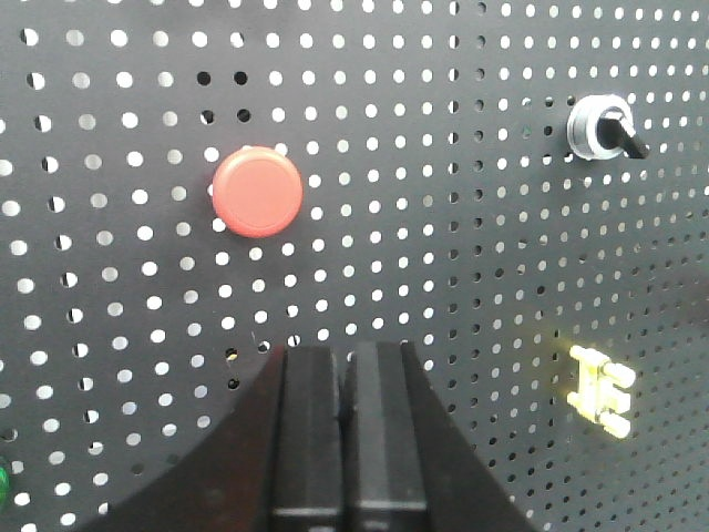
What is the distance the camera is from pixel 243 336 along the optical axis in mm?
266

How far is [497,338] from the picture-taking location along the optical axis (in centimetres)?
33.3

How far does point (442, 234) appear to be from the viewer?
299 mm

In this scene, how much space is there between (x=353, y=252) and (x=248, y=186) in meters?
0.072

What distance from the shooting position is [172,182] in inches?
9.43

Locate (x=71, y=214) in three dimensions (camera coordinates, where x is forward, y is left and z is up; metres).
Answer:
(0.228, 0.112, 0.011)

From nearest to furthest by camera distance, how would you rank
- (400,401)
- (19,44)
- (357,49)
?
(400,401)
(19,44)
(357,49)

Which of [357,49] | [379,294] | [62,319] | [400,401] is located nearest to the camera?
[400,401]

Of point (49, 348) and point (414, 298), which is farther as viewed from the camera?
point (414, 298)

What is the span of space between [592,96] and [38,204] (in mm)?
294

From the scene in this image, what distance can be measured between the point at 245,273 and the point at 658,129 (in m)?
0.280

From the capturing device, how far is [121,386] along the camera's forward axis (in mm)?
249

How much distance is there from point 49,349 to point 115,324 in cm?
2.8

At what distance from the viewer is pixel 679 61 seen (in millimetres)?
348

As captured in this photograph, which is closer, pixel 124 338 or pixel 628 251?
pixel 124 338

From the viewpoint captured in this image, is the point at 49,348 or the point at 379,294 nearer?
the point at 49,348

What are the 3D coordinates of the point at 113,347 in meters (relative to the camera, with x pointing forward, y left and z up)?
(0.245, 0.102, -0.047)

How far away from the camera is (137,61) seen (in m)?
0.225

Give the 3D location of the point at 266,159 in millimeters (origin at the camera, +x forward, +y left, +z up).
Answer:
(233, 32, 35)

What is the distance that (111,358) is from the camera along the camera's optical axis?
24.5 cm

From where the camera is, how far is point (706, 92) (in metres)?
0.366

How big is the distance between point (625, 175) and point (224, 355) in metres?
0.272

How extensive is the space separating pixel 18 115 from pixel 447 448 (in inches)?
8.28
